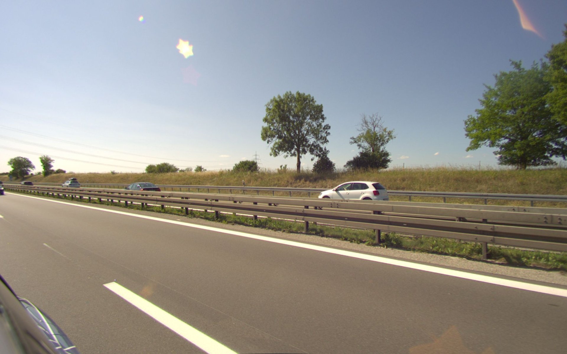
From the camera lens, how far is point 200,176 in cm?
4273

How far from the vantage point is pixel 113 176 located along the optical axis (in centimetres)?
7084

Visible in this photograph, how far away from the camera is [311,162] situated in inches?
1257

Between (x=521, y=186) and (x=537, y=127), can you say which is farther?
(x=537, y=127)

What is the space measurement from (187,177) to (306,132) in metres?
21.7

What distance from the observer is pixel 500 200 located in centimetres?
1579

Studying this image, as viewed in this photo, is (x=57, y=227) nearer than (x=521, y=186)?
Yes

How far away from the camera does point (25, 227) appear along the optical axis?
32.0 ft

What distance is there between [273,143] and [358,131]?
9.19m

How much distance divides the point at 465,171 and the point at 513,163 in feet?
15.5

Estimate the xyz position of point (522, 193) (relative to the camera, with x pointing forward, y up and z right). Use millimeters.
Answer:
(17474, -993, 14426)

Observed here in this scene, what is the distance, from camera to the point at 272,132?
3126 cm

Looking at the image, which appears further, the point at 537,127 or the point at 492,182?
the point at 537,127

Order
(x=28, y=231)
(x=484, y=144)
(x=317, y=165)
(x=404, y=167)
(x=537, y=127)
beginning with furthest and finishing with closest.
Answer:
(x=317, y=165) → (x=404, y=167) → (x=484, y=144) → (x=537, y=127) → (x=28, y=231)

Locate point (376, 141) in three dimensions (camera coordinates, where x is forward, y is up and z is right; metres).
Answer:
(29.17, 3.29, 9.68)

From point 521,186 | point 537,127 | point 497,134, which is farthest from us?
point 497,134

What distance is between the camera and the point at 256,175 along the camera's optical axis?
37189mm

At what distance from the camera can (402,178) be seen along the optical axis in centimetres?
2341

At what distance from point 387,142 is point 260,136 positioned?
13.0 meters

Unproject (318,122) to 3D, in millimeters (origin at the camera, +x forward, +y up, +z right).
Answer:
(31965, 5673, 4245)

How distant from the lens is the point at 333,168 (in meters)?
33.9

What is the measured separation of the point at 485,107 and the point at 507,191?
1074cm

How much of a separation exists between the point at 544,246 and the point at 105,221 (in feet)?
40.5
